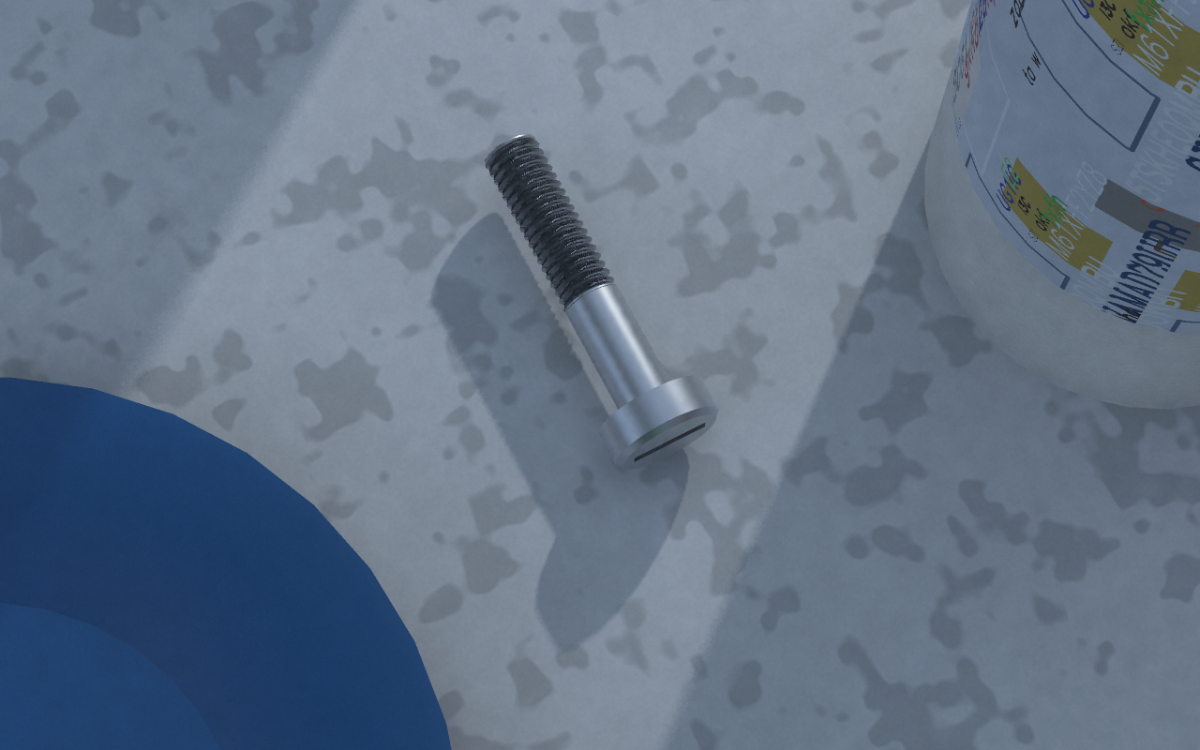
Query: Estimate depth: the bolt at (600, 315).
A: 11.5 centimeters B: 6.0 centimeters C: 42.0 centimeters D: 22.0 centimeters
Result: C
Query: Checking: how far is point (636, 358) from my camera right now?
A: 24.3 centimeters B: 41.8 centimeters C: 71.8 centimeters
Result: B
Query: Is point (817, 471) or is point (1002, 87) the farther one from the camera?
A: point (817, 471) B: point (1002, 87)
Result: A
Query: Tell me if point (362, 133) is nearer to the camera than 35 centimeters.
A: No B: Yes
Result: A
Query: Based on this photo, what's the distance between point (817, 471) and the bolt at (600, 315)?
A: 4.5 centimeters B: 9.3 centimeters
Result: A
